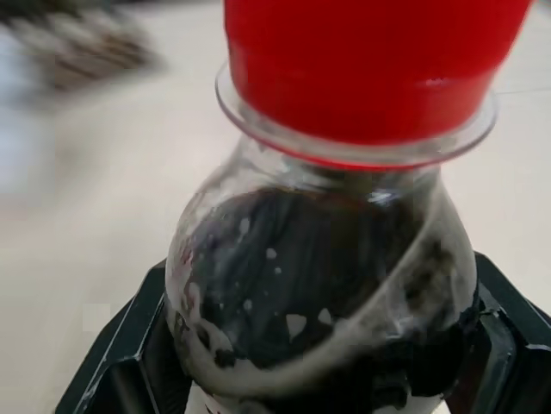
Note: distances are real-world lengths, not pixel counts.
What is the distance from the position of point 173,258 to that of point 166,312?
0.42 inches

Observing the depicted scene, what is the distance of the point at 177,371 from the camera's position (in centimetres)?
6.9

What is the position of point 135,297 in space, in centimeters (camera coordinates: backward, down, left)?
(-6.9, 1.8, 2.8)

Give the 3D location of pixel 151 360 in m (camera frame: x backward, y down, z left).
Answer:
(-0.061, 0.028, 0.022)

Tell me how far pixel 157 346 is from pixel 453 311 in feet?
0.18

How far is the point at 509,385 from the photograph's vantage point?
61mm

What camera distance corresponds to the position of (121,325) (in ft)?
0.21

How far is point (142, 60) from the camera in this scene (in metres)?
0.36

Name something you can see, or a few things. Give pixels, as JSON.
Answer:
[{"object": "red-capped bottle", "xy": [344, 216]}]

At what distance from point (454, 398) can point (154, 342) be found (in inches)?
2.52

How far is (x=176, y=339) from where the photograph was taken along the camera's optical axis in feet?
0.21

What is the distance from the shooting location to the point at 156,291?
0.07 metres

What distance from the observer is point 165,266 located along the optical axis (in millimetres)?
75

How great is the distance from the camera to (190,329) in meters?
0.06
